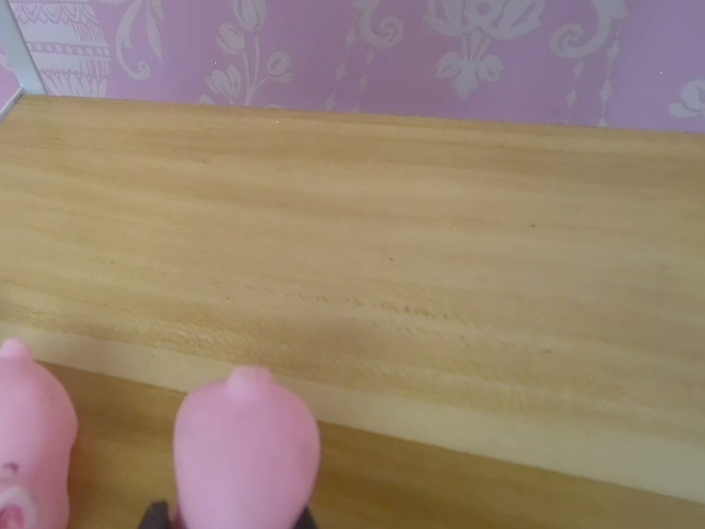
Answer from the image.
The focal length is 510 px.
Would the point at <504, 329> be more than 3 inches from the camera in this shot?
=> Yes
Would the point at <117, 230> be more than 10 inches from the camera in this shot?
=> No
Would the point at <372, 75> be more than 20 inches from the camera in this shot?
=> No
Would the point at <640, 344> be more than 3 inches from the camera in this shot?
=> Yes
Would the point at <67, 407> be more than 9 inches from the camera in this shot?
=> No
